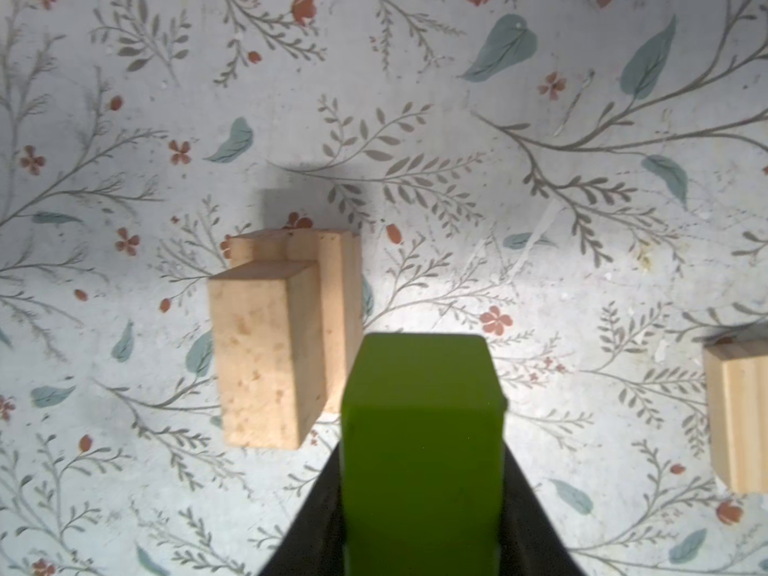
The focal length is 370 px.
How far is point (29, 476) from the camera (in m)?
0.224
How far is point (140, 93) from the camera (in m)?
0.180
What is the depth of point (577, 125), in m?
0.160
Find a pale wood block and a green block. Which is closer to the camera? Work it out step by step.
Pale wood block: at (750, 370), depth ~ 15.5 cm
Green block: at (425, 403), depth ~ 6.4 cm
Compare the depths: 6.4 < 15.5
Closer: green block
